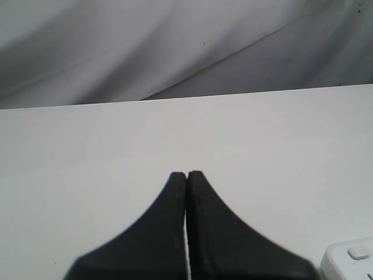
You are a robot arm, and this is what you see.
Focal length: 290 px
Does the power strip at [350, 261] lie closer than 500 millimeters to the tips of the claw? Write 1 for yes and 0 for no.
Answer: 1
